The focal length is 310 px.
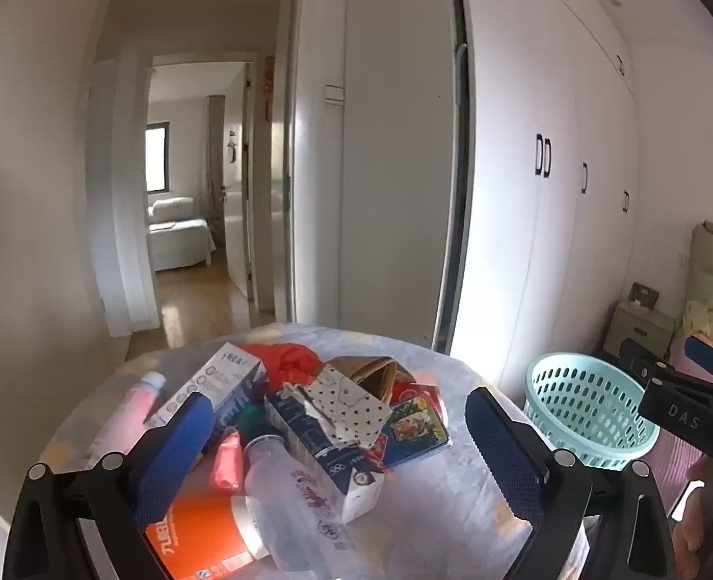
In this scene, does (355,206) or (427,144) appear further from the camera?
(355,206)

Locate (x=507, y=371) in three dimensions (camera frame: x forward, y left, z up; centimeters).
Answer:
(95.0, -51.7, -26.7)

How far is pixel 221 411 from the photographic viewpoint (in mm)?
241

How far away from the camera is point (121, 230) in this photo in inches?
64.68

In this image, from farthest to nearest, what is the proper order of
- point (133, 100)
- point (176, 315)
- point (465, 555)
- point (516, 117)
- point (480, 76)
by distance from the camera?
1. point (176, 315)
2. point (133, 100)
3. point (516, 117)
4. point (480, 76)
5. point (465, 555)

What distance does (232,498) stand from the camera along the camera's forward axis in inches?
6.44

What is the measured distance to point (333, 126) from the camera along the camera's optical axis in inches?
39.38

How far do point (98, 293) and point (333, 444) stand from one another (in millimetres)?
1073

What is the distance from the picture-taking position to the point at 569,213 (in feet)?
2.928

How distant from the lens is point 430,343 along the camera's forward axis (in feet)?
2.686

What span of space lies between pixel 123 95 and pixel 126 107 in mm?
105

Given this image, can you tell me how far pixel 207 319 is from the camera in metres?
2.207

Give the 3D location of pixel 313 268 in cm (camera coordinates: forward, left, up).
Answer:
(113.3, 15.5, 8.0)

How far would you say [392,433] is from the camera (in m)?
0.235

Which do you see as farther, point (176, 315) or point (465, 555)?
point (176, 315)

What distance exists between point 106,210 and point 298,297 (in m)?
1.596

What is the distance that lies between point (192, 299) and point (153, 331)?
0.608m

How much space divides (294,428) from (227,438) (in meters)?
0.061

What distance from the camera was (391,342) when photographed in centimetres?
41.9

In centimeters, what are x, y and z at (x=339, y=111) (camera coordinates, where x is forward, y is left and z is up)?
(98.8, 5.2, 63.7)

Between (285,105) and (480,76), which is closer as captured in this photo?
(480,76)

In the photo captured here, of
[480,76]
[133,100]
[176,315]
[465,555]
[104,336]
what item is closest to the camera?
[465,555]

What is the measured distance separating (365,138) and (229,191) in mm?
2147
